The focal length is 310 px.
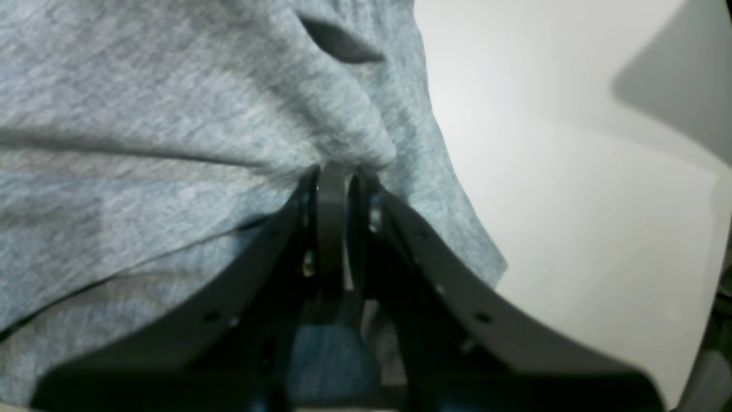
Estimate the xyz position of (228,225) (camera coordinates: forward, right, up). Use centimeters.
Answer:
(11.3, -5.0, -0.7)

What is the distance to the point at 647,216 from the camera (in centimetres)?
17.1

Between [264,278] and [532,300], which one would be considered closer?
[264,278]

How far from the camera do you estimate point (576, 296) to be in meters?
0.170

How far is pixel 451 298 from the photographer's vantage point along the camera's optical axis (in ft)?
0.203

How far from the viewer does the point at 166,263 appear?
11.1 cm

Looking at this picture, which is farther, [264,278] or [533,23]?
[533,23]

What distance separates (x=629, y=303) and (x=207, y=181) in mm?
232

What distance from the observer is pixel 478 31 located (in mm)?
124

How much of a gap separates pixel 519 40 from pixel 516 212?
0.242 feet

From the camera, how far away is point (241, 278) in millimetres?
69

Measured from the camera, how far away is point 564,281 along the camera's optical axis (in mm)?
165

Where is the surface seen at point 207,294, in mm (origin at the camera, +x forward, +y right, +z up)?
(63, -32, -18)

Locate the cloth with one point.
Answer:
(171, 115)

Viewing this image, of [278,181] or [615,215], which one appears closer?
[278,181]

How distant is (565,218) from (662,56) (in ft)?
0.300

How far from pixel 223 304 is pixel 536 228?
144mm

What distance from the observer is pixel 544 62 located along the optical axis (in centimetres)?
13.4
